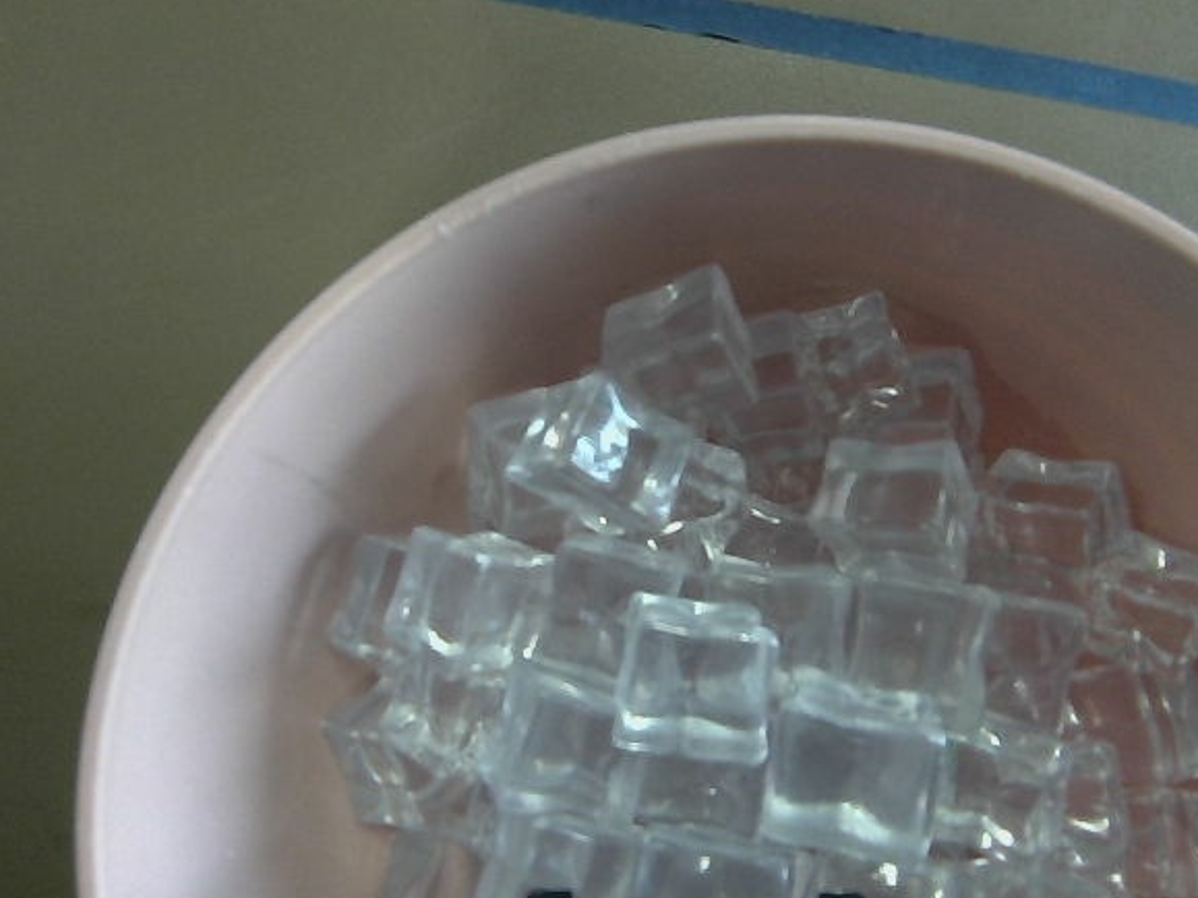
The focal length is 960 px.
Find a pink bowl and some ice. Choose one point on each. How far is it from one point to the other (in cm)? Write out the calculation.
Pink bowl: pixel (1122, 340), depth ≈ 15.5 cm
Ice: pixel (696, 675), depth ≈ 15.9 cm
Difference in the image plane ≈ 8.8 cm
Depth difference = 15.9 − 15.5 = 0.4 cm
Distance = √(difference in the image plane² + depth difference²) = √(8.8² + 0.4²) = 8.8 cm
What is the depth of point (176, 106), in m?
0.237
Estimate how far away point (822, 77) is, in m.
0.231
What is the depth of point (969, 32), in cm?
23.0
